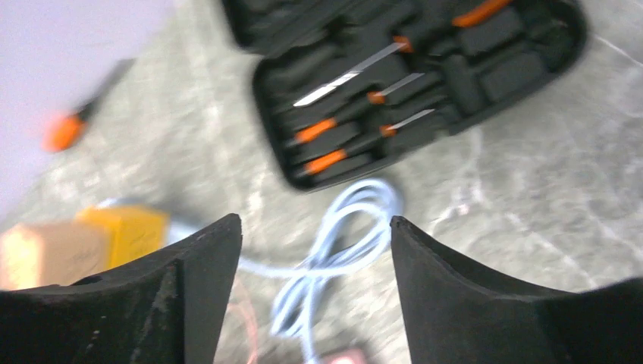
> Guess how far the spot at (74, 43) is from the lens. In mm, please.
386 millimetres
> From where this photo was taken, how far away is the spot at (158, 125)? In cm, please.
42.6 centimetres
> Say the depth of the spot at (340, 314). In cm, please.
31.2 centimetres
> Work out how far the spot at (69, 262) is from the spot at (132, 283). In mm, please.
292 millimetres
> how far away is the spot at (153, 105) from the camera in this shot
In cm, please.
43.0 centimetres
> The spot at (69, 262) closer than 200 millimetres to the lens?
nope
